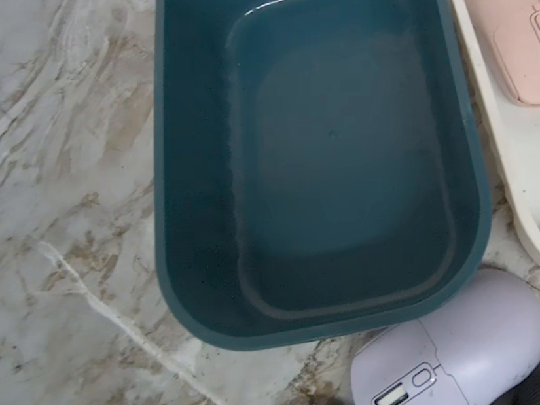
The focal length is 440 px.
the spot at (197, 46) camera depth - 30.3 centimetres
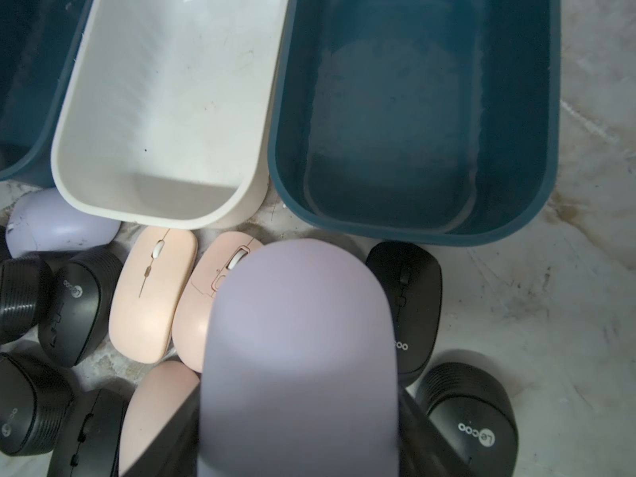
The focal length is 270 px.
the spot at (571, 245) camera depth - 21.0 centimetres
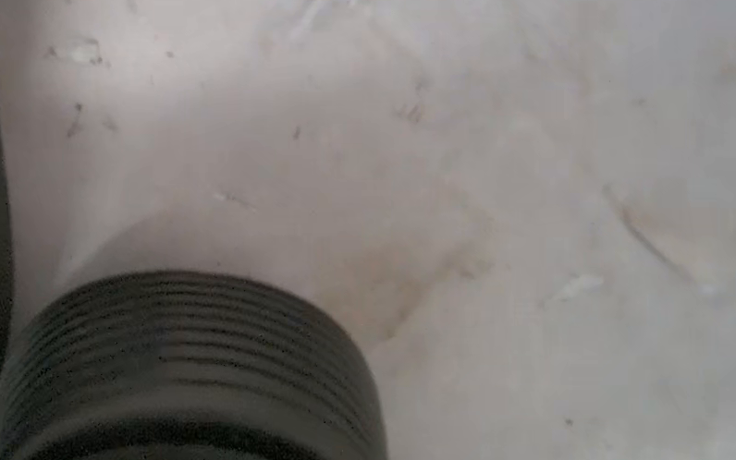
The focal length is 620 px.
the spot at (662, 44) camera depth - 11.2 centimetres
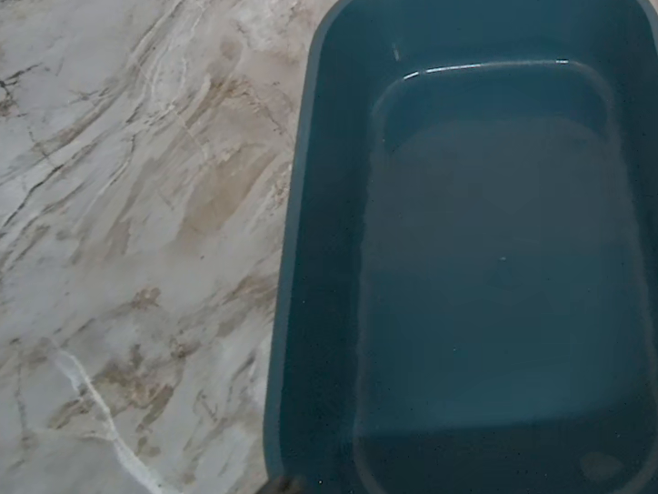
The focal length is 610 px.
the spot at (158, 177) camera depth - 36.9 centimetres
